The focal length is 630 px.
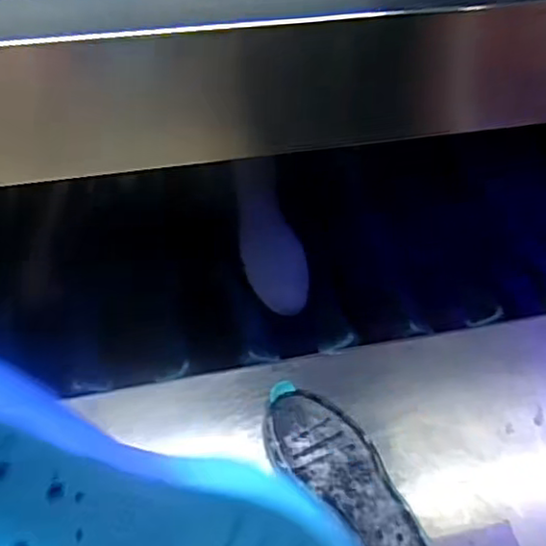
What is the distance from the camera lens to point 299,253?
30.54 inches

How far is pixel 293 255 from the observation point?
2.545ft

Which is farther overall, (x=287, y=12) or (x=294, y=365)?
(x=294, y=365)

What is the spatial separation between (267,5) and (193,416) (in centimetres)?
41.5

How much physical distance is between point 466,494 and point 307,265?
0.298 meters

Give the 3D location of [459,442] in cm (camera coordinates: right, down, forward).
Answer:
(17.9, 16.3, 64.8)

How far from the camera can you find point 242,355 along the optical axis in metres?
0.716

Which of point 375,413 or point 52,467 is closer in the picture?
point 52,467

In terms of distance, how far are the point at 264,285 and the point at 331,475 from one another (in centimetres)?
24.5

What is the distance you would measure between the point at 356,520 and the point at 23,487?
39.9cm

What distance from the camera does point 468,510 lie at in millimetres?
610

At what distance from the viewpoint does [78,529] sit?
235 millimetres

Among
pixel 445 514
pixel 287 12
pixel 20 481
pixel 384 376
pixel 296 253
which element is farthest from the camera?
pixel 296 253

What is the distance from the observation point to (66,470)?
0.753ft

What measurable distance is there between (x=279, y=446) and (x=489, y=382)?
0.245 meters

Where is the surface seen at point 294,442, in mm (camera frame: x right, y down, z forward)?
(18, 155, 603)

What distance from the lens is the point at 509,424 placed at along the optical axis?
0.667 meters

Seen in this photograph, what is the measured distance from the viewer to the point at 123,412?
2.049 feet

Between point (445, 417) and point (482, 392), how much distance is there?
0.170 ft

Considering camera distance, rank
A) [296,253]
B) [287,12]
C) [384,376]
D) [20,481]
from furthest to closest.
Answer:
[296,253] > [384,376] > [287,12] > [20,481]

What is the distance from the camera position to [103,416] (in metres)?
0.617

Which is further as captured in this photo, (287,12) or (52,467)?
(287,12)

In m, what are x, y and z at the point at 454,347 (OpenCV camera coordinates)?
(0.191, 0.077, 0.697)
